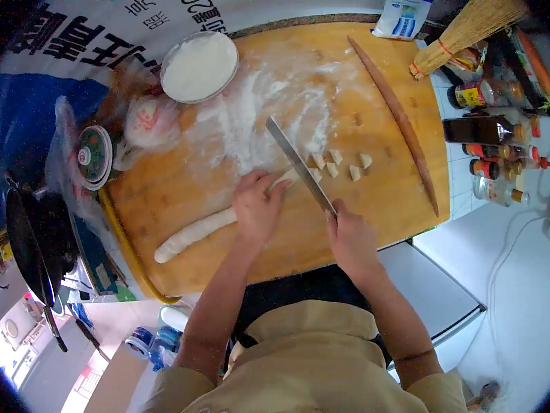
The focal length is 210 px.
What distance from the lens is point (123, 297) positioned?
0.508 meters

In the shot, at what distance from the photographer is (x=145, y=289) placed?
47.9cm

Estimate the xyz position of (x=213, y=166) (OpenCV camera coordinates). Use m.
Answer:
(-0.117, -0.076, 0.386)

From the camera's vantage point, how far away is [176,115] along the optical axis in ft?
1.090

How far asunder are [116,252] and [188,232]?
10.88 inches

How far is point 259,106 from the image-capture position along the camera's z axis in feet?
1.177

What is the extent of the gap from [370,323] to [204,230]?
1.265ft

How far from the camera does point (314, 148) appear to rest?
0.380m

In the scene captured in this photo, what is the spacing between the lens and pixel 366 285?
11.24 inches

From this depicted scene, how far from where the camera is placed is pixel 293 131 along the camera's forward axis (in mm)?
371

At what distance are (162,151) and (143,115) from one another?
0.085 meters

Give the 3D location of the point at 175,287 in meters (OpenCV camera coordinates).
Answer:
(-0.251, 0.199, 0.460)

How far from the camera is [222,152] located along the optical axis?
381 mm

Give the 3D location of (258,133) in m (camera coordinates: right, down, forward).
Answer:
(-0.031, -0.134, 0.371)

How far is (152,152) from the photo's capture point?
1.175ft
